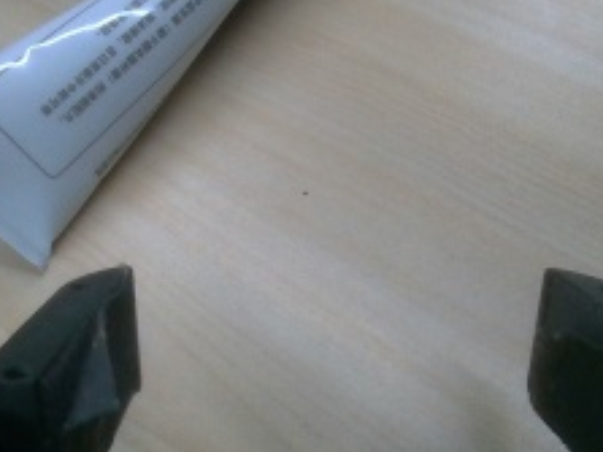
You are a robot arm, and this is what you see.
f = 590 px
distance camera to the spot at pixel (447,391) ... 0.125 m
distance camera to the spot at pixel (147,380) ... 0.129 m
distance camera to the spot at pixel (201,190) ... 0.153 m
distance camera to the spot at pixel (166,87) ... 0.152 m
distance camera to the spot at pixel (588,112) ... 0.159 m
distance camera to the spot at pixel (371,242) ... 0.144 m
